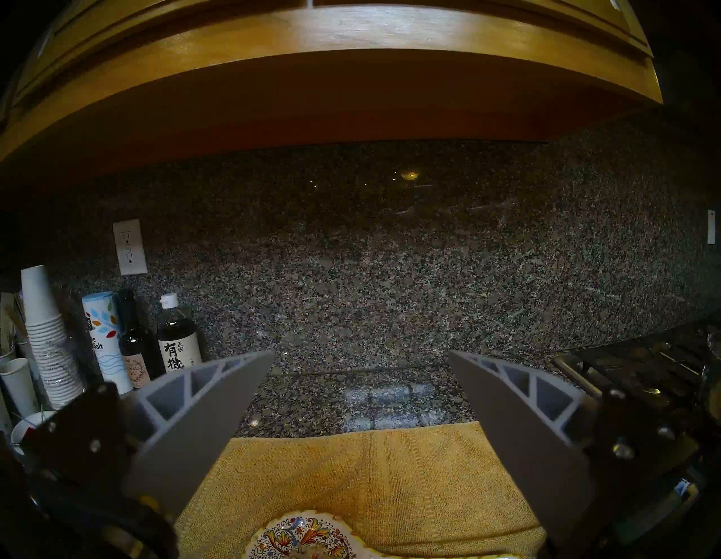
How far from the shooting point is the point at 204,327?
1.768 ft

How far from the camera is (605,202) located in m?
0.52

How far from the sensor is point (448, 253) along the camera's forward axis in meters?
0.53

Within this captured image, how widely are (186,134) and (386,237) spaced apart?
37.5 centimetres

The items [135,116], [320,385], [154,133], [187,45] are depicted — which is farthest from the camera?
[320,385]

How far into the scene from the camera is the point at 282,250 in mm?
516

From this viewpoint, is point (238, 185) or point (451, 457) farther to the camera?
point (238, 185)

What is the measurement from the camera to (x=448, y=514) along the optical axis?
25.8cm

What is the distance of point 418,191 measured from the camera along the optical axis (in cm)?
50.4

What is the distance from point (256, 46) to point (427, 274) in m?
0.45

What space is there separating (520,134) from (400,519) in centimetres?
61.9

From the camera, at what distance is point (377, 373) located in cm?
56.3

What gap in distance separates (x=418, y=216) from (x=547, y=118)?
27.1 cm

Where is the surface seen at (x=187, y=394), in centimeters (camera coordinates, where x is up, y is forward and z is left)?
(-3.4, 7.7, 5.2)

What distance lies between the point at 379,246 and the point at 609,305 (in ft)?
1.89

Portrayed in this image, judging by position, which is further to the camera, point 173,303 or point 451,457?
point 173,303

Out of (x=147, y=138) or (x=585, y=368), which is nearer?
(x=147, y=138)

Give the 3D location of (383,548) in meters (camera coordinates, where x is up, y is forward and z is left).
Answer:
(-0.262, 0.224, -0.024)

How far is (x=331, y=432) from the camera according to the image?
40.2 centimetres

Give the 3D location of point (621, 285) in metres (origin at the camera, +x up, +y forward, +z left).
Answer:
(-0.011, 0.561, -0.632)

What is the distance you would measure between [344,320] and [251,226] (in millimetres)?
257

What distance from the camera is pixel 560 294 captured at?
0.56 metres

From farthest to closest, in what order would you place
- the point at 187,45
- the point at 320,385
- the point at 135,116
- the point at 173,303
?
the point at 320,385 → the point at 173,303 → the point at 135,116 → the point at 187,45
